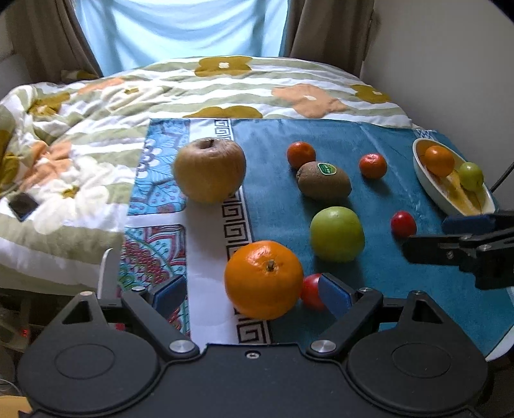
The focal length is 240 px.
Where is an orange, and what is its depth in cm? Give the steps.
Pixel: (263, 273)
Opposite edges: (224, 280), (303, 280)
Size in the image = 303 - 224 = 79 px
Physical size ≈ 5.7 cm
Distance from the camera = focal length * physical size / size in the image = 240 * 5.7 / 79 = 17.3 cm
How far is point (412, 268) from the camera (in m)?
0.22
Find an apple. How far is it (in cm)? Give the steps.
Pixel: (336, 228)
Opposite edges: (337, 206), (337, 261)
Size in the image = 261 - 206 = 55 px
Physical size ≈ 4.8 cm
Distance from the camera = focal length * physical size / size in the image = 240 * 4.8 / 55 = 20.9 cm
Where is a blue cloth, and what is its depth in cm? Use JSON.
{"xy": [204, 21], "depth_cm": 103.9}
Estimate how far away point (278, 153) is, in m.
0.31
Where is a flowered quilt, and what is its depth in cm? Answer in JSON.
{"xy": [72, 142], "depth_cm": 61.8}
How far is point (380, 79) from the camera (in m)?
1.10
